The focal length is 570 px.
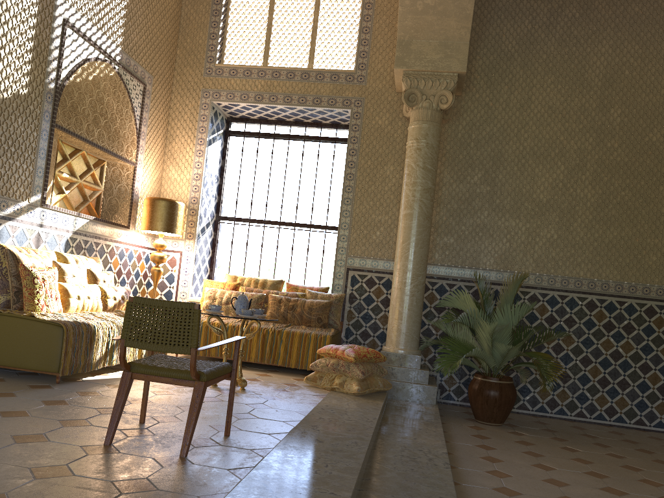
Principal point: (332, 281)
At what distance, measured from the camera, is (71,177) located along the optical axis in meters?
9.00

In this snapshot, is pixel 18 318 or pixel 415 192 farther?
pixel 415 192

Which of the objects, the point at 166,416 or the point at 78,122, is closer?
the point at 166,416

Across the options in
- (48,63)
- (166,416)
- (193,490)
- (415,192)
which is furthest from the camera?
(415,192)

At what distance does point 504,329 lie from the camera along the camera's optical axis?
8.61 metres

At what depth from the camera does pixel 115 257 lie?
10.1 metres

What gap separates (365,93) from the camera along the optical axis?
1098 cm

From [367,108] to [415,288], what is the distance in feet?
12.1

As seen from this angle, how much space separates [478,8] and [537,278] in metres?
5.15

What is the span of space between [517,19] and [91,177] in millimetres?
8138

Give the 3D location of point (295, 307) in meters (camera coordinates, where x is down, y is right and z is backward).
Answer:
(0.47, -0.65, -10.21)

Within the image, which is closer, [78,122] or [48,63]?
[48,63]

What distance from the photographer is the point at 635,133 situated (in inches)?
403

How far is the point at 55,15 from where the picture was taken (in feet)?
25.9

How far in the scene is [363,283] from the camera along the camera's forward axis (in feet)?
35.5

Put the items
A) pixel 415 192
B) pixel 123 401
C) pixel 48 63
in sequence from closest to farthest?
pixel 123 401
pixel 48 63
pixel 415 192

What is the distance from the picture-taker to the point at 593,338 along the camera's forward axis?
10.2m

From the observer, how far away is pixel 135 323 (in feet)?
15.2

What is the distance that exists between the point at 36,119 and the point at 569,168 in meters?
8.67

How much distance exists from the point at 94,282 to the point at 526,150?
25.4 feet

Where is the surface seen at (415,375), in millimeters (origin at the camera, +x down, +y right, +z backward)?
(1567, 1379, -9500)

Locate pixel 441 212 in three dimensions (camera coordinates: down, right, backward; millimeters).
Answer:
(-1277, 2042, -10669)

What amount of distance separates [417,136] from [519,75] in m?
2.46
